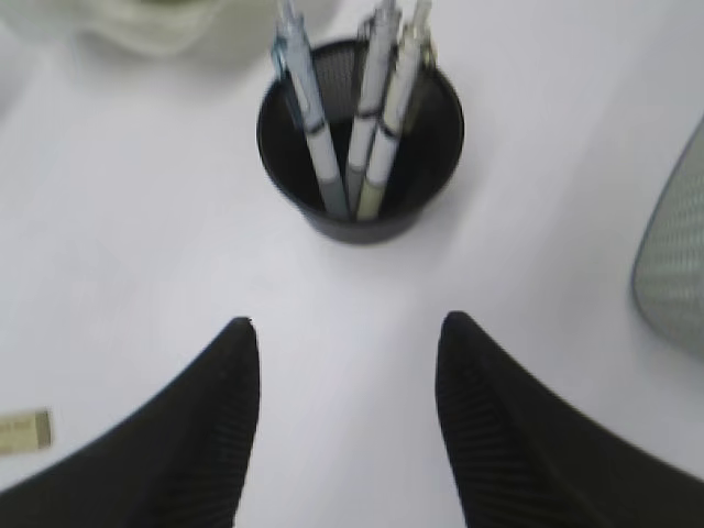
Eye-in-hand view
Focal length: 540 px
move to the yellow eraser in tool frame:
171 millimeters left, then 139 millimeters down, then 129 millimeters forward
